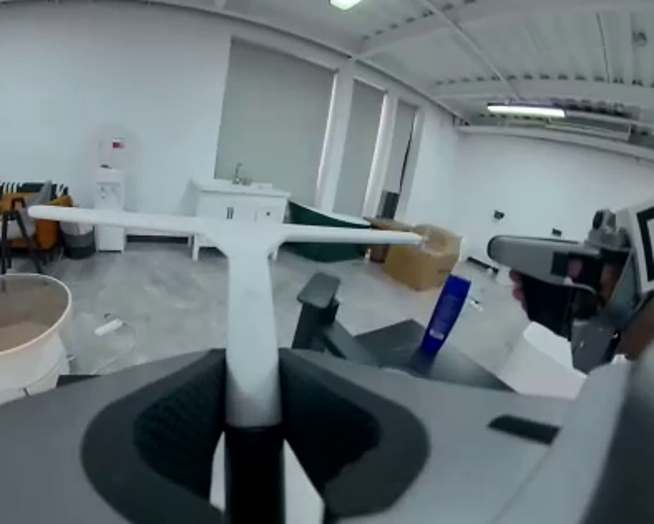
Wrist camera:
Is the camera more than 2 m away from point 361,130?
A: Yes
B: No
A

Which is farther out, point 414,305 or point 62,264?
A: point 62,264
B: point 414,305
B

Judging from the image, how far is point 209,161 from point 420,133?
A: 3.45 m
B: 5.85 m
A

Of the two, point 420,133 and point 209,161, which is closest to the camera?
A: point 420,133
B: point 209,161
B

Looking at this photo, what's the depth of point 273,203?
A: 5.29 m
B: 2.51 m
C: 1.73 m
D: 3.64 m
B

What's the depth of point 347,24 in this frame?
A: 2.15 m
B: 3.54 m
A

